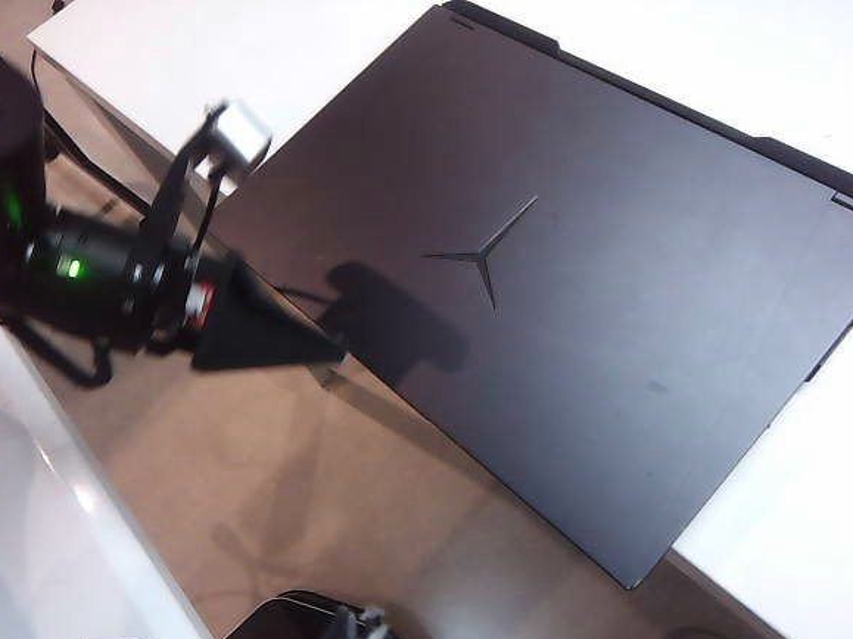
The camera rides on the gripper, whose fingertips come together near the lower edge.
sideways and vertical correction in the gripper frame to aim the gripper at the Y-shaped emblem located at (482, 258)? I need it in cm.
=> Right: 4.2 cm / down: 8.0 cm
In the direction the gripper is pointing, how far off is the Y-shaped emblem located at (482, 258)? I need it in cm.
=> Around 30.8 cm
